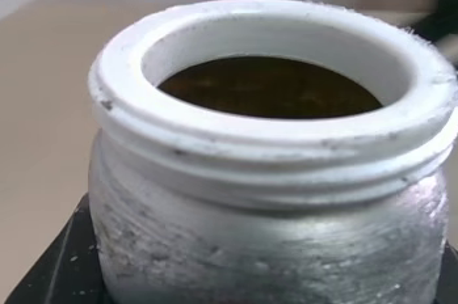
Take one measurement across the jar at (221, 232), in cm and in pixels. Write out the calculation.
Actual span ≈ 4.1 cm
Opposite edges: (96, 232), (445, 232)
Apparent span = 445 − 96 = 349 px
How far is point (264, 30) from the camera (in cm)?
6.8
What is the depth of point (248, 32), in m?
0.069
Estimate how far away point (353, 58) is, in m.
0.067
